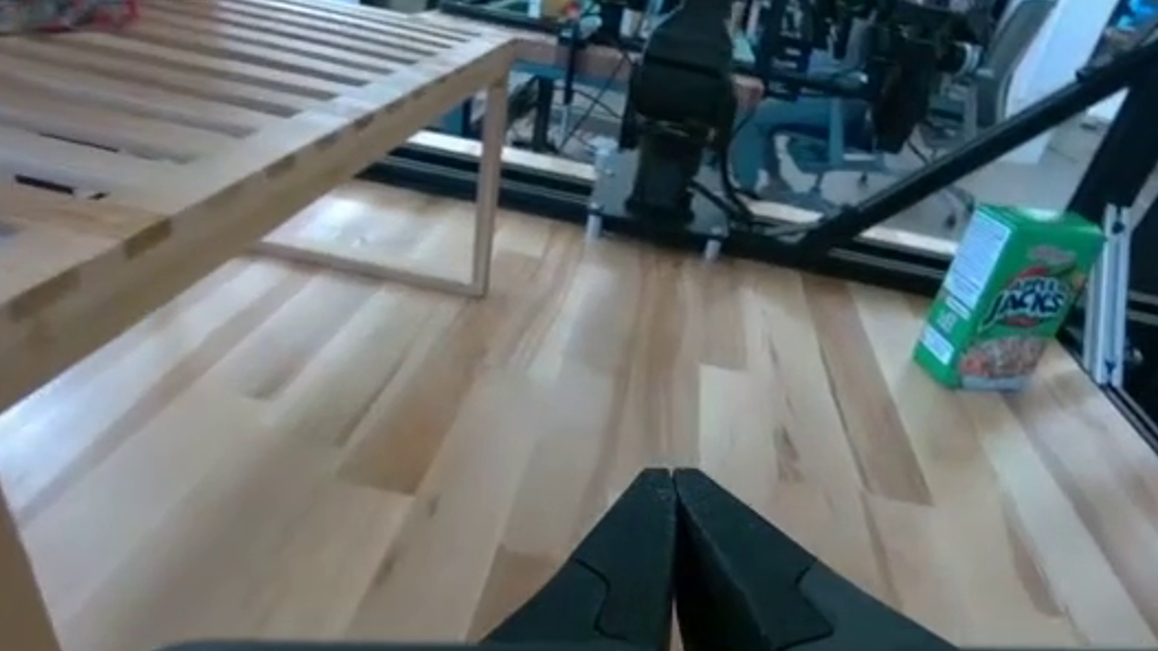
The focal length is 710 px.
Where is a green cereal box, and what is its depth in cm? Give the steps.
Pixel: (1027, 254)
Endpoints: (967, 387), (1045, 212)
Apparent size = √((1045 − 967)² + (387 − 212)²) = 192 px
Real size ≈ 12.3 cm
Distance from the camera = focal length × real size / apparent size = 710 × 12.3 / 192 = 45.5 cm
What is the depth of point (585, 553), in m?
0.075
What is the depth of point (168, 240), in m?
0.148
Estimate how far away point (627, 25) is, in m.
1.577
